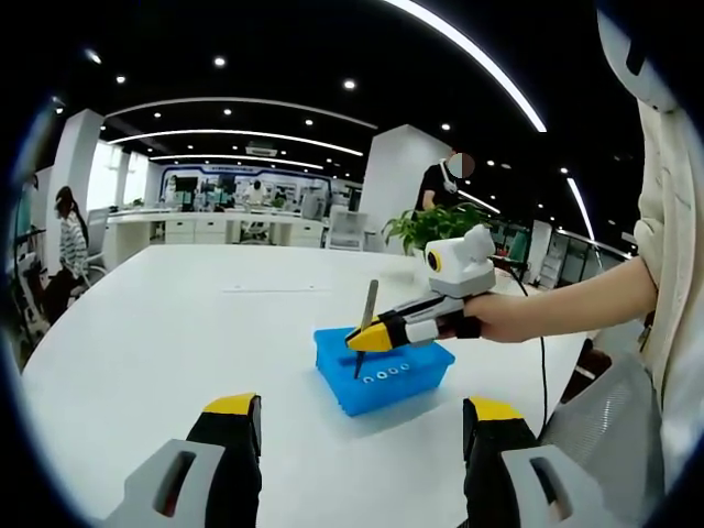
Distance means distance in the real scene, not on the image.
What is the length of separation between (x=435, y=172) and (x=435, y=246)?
62.78 inches

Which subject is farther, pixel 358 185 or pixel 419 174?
pixel 358 185

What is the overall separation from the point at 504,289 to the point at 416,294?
0.306 metres

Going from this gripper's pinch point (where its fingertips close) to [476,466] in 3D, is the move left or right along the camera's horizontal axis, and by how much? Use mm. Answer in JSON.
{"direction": "right", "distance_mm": 37}

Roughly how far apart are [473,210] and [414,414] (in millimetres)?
720

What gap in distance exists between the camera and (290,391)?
256 mm

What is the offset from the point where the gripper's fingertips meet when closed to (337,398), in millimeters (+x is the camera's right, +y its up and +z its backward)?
(-37, -75, -138)

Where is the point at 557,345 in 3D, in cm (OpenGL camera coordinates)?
(57.5, -17.6, -50.2)

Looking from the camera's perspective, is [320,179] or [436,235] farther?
[320,179]

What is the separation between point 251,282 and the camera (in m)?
0.568

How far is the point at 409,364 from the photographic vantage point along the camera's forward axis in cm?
35.5

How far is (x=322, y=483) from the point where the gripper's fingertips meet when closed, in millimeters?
127

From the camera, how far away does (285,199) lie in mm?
4984

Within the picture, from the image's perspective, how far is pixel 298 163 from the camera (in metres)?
4.833

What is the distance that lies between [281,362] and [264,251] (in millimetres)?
749

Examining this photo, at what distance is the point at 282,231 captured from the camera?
9.957ft

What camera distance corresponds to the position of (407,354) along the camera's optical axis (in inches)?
14.75

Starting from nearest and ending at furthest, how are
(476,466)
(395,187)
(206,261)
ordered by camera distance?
1. (476,466)
2. (206,261)
3. (395,187)

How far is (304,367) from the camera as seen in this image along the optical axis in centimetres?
30.5

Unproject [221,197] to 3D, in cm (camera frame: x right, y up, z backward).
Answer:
(-334.8, 210.0, -437.7)

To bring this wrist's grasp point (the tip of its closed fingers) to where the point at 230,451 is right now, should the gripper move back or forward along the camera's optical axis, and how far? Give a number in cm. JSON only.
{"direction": "back", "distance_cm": 6.2}

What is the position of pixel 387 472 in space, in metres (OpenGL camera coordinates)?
(0.022, -0.178, -0.170)

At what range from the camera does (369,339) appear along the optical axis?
242mm

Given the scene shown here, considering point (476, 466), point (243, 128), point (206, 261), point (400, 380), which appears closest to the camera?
point (476, 466)

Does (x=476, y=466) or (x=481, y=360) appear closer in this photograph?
(x=476, y=466)

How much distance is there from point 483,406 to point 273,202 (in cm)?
568.3

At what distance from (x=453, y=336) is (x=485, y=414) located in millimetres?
199
